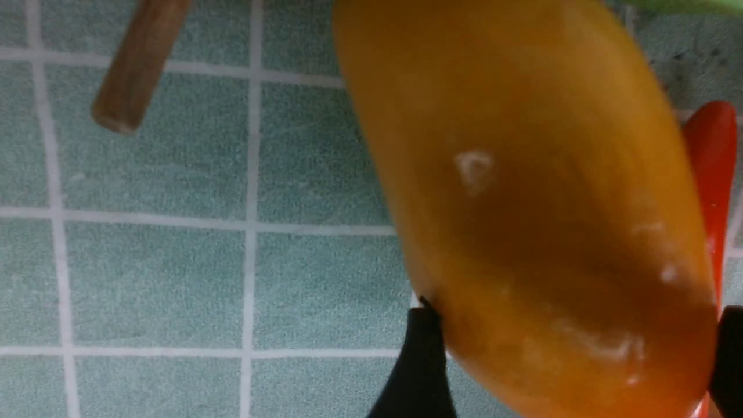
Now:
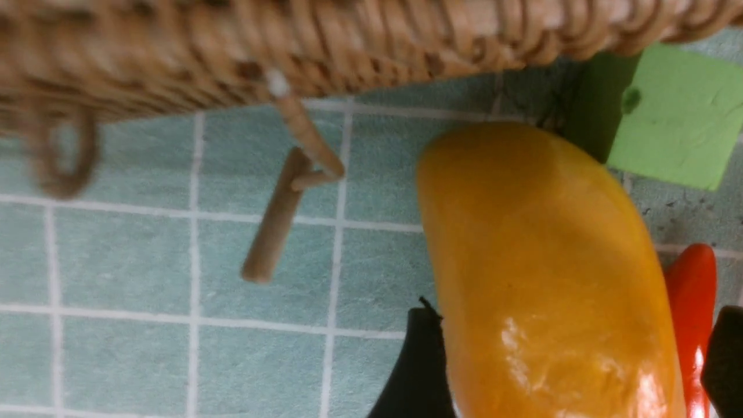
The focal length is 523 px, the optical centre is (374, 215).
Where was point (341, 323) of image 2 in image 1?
[264, 215]
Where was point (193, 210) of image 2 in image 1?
[34, 48]
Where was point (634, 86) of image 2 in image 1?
out of view
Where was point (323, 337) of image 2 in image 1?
[240, 234]
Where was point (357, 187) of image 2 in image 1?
[278, 19]
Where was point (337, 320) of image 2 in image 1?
[259, 212]
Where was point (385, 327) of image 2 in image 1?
[324, 220]
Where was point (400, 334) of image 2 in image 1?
[344, 228]
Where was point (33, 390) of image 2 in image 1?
out of view
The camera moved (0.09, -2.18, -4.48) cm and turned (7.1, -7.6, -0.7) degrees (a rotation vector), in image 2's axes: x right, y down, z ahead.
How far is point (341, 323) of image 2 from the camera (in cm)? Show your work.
Match in image 1: (264, 215)
Lens distortion: small
Corrected for the turn = (264, 215) rotated by (-7.1, 7.6, 0.7) degrees = (334, 279)
Shift in y = 279 - 323 = -44 px
Pixels from centre = 279 - 215 = 64 px
Depth = (focal length * move down - pixels from centre * move ahead) / shift = (523 * (-2.18) - 64 * (-4.48)) / (-44) = (-1140.14 - (-286.72)) / (-44) = -853.42 / (-44) = 19.4 cm
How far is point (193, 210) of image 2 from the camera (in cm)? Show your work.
Match in image 1: (34, 48)
Lens distortion: small
Corrected for the turn = (34, 48) rotated by (-7.1, 7.6, 0.7) degrees = (135, 123)
Shift in y = 123 - 210 = -87 px
Pixels from centre = 123 - 215 = -92 px
Depth = (focal length * move down - pixels from centre * move ahead) / shift = (523 * (-2.18) - (-92) * (-4.48)) / (-87) = (-1140.14 - 412.16) / (-87) = -1552.3 / (-87) = 17.8 cm
